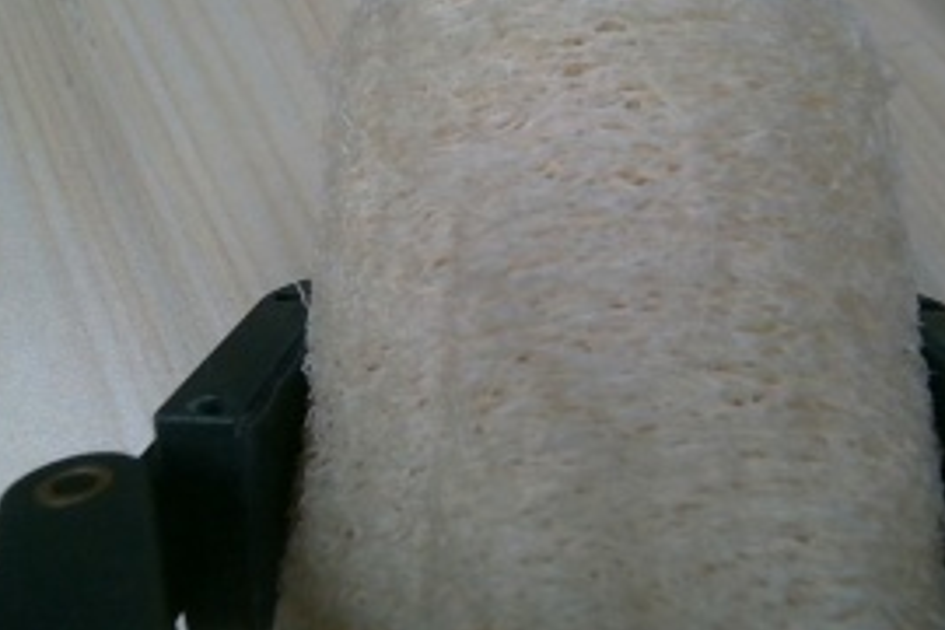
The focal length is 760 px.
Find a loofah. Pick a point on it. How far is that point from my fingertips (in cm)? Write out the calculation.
Where the fingertips would meet: at (580, 313), depth ≈ 11.2 cm
Loofah: at (621, 505), depth ≈ 6.0 cm
Ahead = object depth − fingertip depth = 6.0 − 11.2 = -5.2 cm
Right of the fingertips ≈ -0.1 cm
Down from the fingertips ≈ 1.2 cm
Distance = √(ahead² + right² + down²) = √((-5.2)² + (-0.1)² + 1.2²) = 5.3 cm
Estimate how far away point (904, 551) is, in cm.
6.4
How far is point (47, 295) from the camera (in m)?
0.13
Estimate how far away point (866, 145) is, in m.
0.07
